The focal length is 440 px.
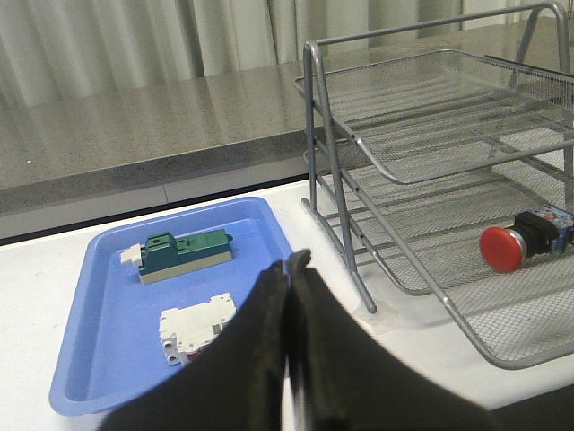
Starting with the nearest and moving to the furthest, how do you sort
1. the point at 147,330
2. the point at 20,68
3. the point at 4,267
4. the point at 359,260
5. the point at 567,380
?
the point at 567,380
the point at 147,330
the point at 359,260
the point at 4,267
the point at 20,68

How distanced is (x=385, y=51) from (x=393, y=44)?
9.4 cm

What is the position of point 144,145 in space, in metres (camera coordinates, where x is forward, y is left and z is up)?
(0.772, 0.250, 0.087)

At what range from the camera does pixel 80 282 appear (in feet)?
1.79

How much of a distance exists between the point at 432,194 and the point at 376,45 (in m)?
0.80

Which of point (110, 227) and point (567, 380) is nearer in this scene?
point (567, 380)

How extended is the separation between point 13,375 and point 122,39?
0.92 m

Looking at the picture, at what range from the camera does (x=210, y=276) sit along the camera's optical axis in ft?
1.86

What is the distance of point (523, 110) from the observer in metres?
0.52

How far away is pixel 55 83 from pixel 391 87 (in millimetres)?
960

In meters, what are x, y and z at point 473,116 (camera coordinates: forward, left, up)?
(0.524, -0.221, 0.094)

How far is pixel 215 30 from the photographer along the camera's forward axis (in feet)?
3.93

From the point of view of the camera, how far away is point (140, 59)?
3.877 ft

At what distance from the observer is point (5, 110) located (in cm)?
117.8

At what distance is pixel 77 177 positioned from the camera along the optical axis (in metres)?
0.69

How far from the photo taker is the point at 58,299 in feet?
1.87

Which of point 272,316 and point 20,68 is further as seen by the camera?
point 20,68

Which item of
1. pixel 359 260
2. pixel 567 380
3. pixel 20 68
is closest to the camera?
pixel 567 380

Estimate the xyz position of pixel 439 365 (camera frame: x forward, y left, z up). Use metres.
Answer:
(0.405, -0.138, -0.155)

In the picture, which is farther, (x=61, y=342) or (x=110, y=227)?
(x=110, y=227)

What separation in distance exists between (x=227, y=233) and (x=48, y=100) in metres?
0.85

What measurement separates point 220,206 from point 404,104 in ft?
1.00

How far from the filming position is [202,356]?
74mm
